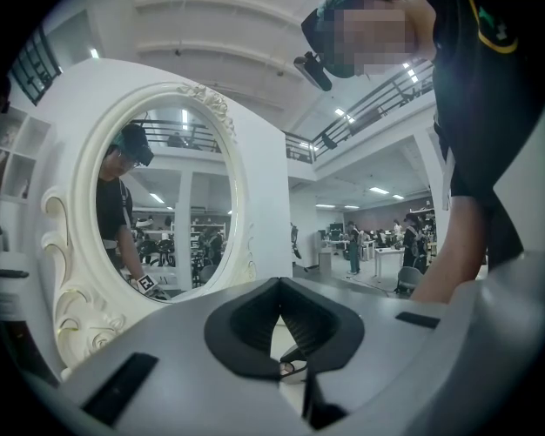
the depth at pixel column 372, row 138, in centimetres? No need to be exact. 192 cm
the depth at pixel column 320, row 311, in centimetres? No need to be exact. 6 cm
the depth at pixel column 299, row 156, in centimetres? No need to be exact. 349 cm
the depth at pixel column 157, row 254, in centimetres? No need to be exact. 228 cm
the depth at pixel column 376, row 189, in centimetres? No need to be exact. 378 cm
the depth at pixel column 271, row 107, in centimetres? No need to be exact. 417 cm
